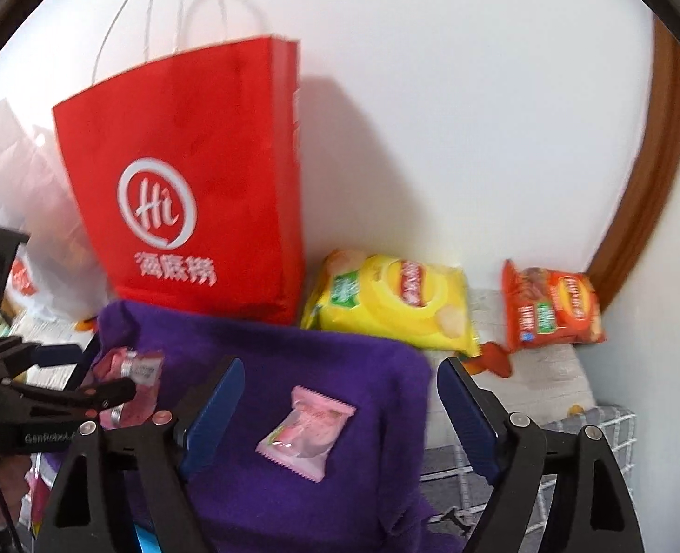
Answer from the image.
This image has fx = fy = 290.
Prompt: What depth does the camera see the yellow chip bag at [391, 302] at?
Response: 286 mm.

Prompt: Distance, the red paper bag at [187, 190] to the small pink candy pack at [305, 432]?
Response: 205 mm.

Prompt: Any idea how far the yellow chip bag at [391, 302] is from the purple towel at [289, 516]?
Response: 219 mm.

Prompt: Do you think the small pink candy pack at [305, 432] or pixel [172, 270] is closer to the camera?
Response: The small pink candy pack at [305, 432].

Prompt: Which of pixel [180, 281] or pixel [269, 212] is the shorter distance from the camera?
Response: Pixel [269, 212].

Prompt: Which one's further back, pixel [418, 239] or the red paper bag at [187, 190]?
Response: Pixel [418, 239].

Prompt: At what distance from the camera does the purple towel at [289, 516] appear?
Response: 154 mm.

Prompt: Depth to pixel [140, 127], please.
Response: 148 mm.

